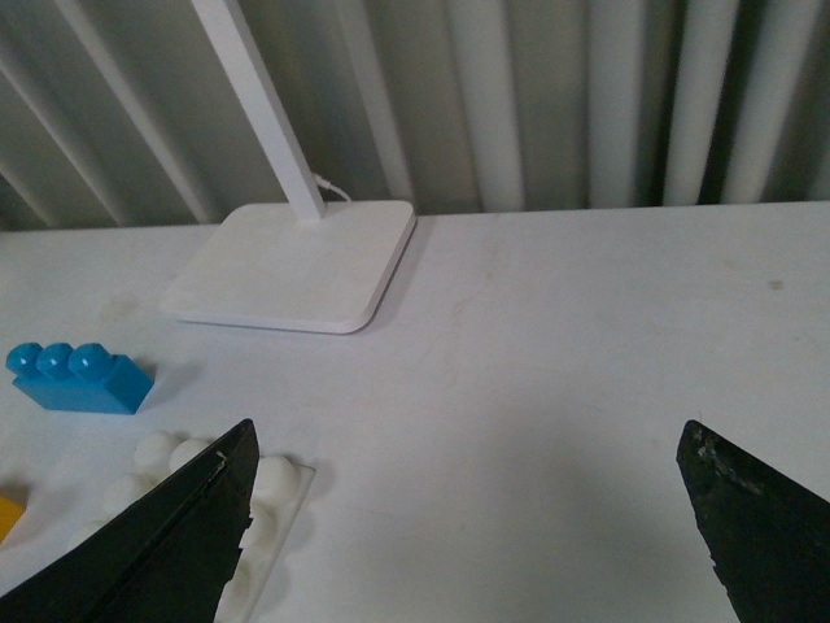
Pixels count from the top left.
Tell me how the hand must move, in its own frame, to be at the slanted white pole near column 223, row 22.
15.0 cm left, 6.9 cm up, 35.8 cm forward.
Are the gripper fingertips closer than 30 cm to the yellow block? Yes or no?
No.
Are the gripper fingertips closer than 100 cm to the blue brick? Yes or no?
Yes.
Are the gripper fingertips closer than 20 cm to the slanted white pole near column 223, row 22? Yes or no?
No.
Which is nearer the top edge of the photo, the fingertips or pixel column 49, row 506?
The fingertips.
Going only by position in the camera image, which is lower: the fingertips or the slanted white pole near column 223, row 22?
The fingertips.
